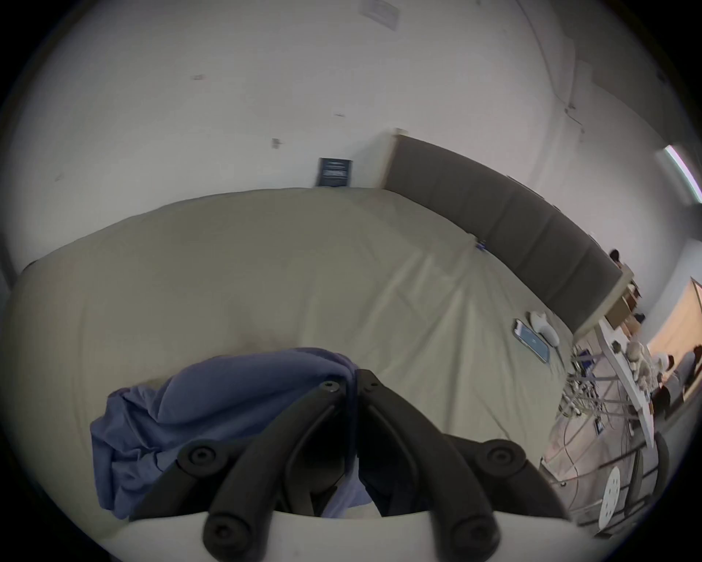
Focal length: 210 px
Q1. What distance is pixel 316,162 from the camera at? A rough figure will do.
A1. Its depth is about 84 cm.

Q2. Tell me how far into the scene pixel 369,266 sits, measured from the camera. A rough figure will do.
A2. 48 cm.

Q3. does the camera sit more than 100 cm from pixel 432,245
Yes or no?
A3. no

